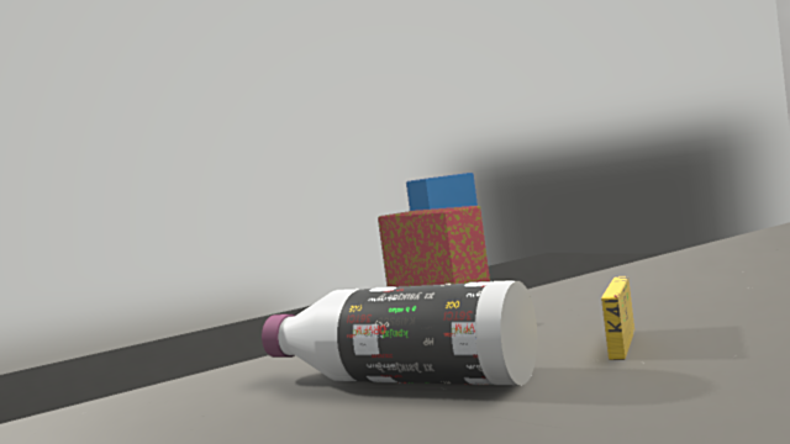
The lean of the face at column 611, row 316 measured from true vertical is 0°.
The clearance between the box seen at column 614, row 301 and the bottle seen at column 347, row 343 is 0.041 m.
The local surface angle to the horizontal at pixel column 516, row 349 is 90°.
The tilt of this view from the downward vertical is 87°.
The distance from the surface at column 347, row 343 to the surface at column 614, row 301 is 0.165 m.
